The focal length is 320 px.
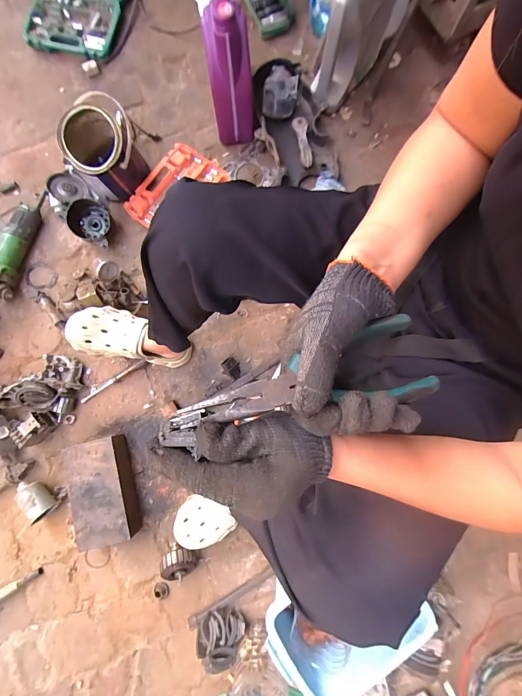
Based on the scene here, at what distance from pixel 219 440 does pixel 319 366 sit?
0.083 m

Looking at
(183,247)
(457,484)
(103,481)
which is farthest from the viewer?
(103,481)

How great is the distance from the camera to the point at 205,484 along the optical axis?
20.7cm

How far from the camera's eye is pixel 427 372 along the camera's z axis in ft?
1.397

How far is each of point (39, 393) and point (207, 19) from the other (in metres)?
0.853

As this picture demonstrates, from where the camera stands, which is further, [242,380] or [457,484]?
[242,380]

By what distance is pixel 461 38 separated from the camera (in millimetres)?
834

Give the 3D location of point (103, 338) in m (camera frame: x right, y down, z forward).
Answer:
(-0.324, -0.019, 0.655)

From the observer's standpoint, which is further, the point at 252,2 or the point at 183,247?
the point at 252,2

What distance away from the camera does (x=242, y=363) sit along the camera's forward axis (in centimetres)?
79.8

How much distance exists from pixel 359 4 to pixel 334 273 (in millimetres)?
815

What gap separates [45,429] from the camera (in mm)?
705

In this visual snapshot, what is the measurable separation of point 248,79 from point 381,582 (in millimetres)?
973

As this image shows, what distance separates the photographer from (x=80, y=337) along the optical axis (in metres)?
0.637

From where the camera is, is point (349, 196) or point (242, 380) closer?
point (349, 196)

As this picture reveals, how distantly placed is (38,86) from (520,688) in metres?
1.879

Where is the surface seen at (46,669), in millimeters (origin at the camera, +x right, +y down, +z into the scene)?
(-462, 693, 686)

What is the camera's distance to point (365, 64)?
849 mm

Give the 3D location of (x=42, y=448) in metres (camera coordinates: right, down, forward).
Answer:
(-0.511, 0.236, 0.746)

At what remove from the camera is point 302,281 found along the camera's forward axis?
0.387 meters

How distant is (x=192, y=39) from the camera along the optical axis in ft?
2.834

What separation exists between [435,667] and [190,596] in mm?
508

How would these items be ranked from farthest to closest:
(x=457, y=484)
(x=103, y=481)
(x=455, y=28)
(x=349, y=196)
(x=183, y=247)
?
(x=455, y=28)
(x=103, y=481)
(x=349, y=196)
(x=183, y=247)
(x=457, y=484)
